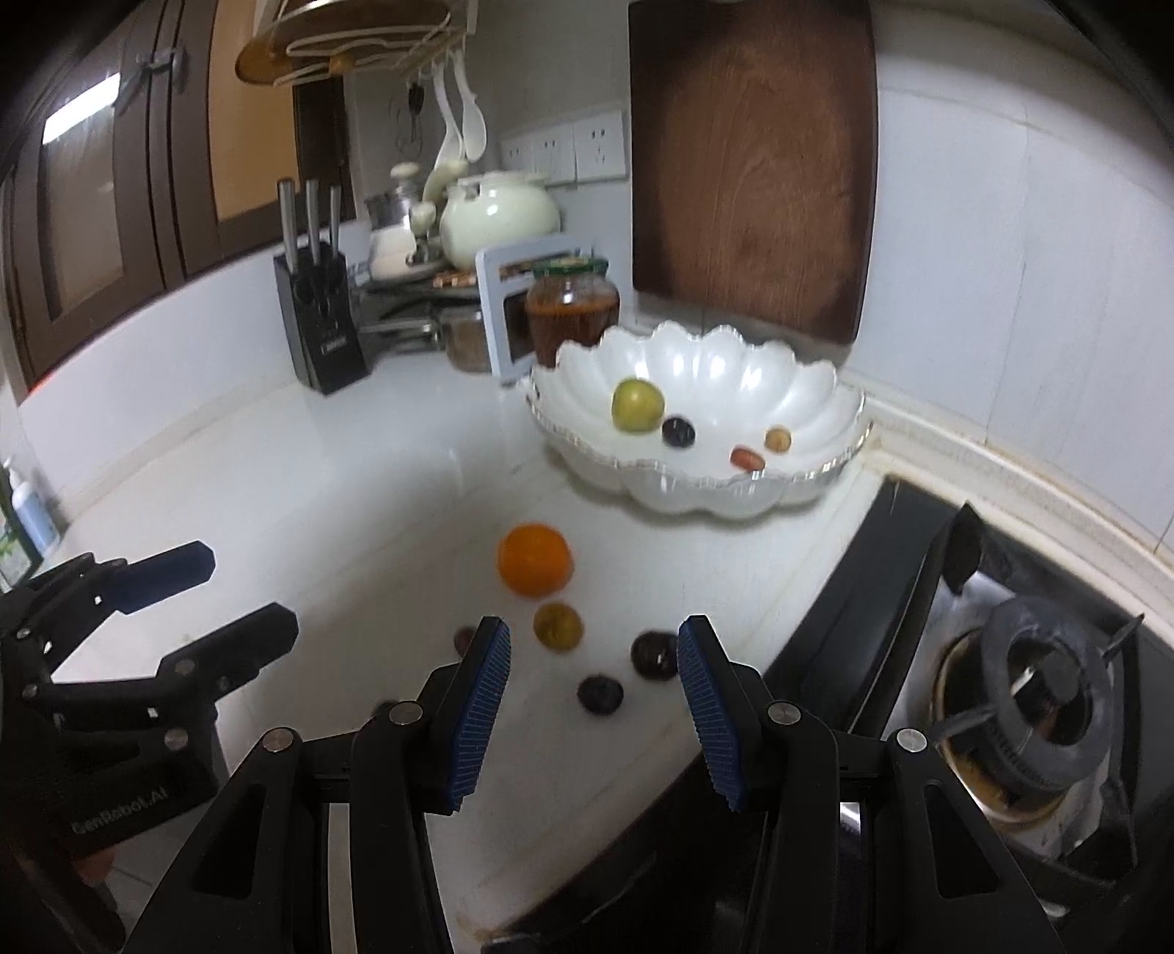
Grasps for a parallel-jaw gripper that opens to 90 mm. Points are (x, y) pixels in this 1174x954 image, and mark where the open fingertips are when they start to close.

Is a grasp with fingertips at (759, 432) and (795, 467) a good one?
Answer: Yes

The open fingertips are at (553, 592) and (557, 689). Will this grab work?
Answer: No

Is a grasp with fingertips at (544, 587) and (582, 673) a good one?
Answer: No

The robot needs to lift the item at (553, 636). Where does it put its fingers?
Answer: [[519, 644], [602, 629]]

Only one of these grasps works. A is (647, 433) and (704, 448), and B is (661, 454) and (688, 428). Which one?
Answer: B

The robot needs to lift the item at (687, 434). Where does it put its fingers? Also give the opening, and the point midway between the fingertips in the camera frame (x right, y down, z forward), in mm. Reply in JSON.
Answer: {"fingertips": [[649, 443], [705, 437]], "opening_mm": 51, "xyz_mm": [71, -55, 378]}

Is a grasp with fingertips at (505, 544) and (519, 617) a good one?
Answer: Yes

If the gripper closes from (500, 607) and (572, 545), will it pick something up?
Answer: Yes

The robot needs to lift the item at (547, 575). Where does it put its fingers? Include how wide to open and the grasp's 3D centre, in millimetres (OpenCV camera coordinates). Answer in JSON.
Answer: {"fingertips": [[485, 570], [594, 571]], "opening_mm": 70, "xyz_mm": [-34, 41, 279]}

